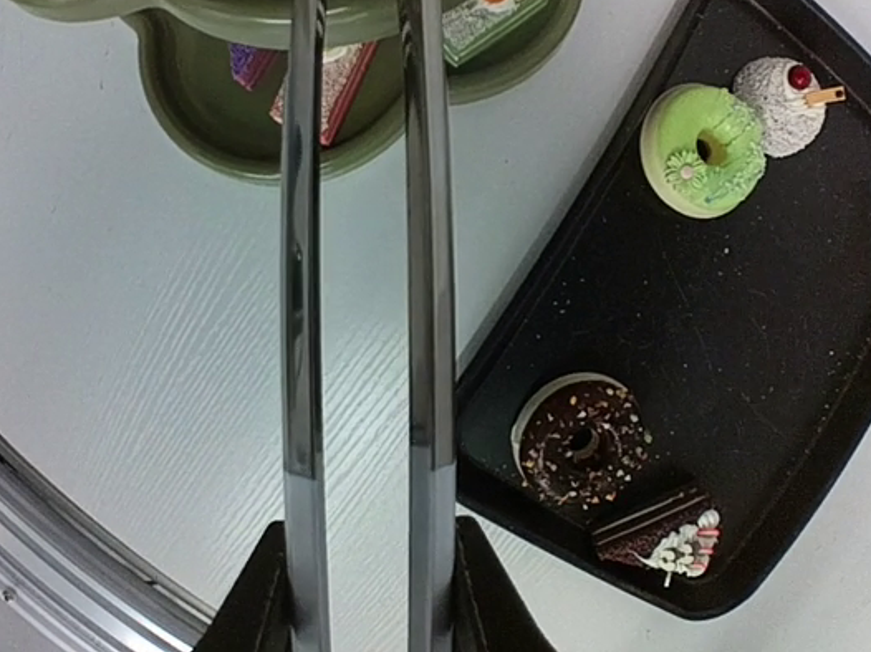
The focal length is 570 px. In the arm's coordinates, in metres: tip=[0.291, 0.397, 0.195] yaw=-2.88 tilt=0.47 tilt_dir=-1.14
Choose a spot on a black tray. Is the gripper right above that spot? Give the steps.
Black tray: at (755, 338)
Going straight down, the gripper lands at: (406, 359)
Error right in the image ~ 0.201 m
Error up in the image ~ 0.003 m
Image right, in the arm's axes = (cos(yaw), sin(yaw)) = (cos(-2.88), sin(-2.88)) = (-0.966, -0.259)
Image up, in the arm's axes = (-sin(yaw), cos(yaw)) = (0.259, -0.966)
Move = error right * image right + error up * image up = 0.201 * (-0.966, -0.259) + 0.003 * (0.259, -0.966) = (-0.193, -0.055) m
Goal = tip + move = (0.291, 0.397) + (-0.193, -0.055) = (0.098, 0.342) m
Length of the move = sqrt((-0.193)**2 + (-0.055)**2) = 0.201 m
Lined up (within 0.02 m)? 0.201 >= 0.02, so no
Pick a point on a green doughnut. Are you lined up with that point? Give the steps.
Green doughnut: at (699, 139)
Going straight down, the gripper lands at: (406, 359)
Error right in the image ~ 0.156 m
Error up in the image ~ 0.110 m
Image right, in the arm's axes = (cos(yaw), sin(yaw)) = (cos(-2.88), sin(-2.88)) = (-0.966, -0.259)
Image up, in the arm's axes = (-sin(yaw), cos(yaw)) = (0.259, -0.966)
Move = error right * image right + error up * image up = 0.156 * (-0.966, -0.259) + 0.110 * (0.259, -0.966) = (-0.122, -0.147) m
Goal = tip + move = (0.291, 0.397) + (-0.122, -0.147) = (0.169, 0.250) m
Length of the move = sqrt((-0.122)**2 + (-0.147)**2) = 0.191 m
Lined up (within 0.02 m)? 0.191 >= 0.02, so no
